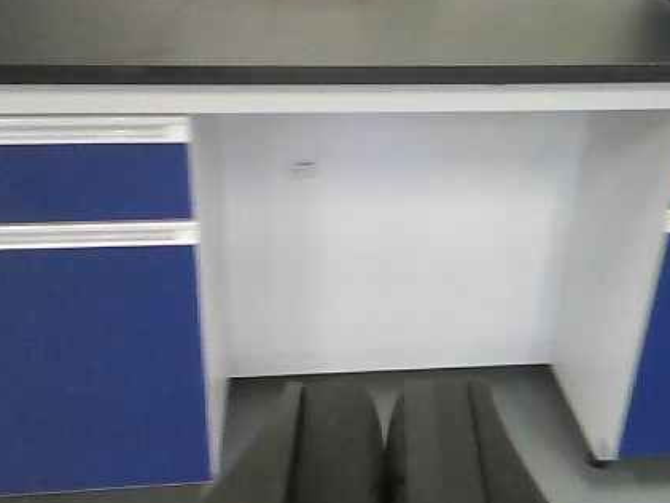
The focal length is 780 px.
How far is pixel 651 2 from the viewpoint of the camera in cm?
132.6

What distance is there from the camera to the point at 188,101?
0.97m

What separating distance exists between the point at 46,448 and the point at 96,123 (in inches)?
20.66

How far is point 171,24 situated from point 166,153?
229 millimetres

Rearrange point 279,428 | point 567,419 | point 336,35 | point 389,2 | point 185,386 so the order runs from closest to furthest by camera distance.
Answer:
point 279,428 < point 336,35 < point 185,386 < point 389,2 < point 567,419

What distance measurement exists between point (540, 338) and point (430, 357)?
22.6 centimetres

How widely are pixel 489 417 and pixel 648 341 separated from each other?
3.831 feet

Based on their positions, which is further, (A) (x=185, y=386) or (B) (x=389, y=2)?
(B) (x=389, y=2)

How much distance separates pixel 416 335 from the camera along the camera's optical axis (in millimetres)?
1519

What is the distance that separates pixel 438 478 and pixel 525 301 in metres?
1.46

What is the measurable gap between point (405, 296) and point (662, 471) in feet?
1.84

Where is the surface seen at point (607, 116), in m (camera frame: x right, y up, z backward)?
(0.459, 0.227, -1.299)

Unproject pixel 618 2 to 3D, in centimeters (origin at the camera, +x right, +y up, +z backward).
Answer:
(48.7, 42.9, -132.1)

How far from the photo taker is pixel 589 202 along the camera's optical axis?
4.554ft

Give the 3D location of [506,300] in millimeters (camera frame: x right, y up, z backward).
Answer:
(331, -94, -1496)

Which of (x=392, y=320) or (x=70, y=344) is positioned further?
(x=392, y=320)

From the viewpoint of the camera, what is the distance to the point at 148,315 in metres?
1.12

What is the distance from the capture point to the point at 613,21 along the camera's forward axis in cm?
118.8

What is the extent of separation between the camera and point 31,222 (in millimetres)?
1047

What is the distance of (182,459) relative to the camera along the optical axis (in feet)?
4.05

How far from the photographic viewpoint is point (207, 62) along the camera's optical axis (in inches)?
37.70

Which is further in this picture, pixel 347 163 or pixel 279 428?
pixel 347 163

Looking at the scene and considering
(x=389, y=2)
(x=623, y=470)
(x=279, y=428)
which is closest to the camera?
(x=279, y=428)
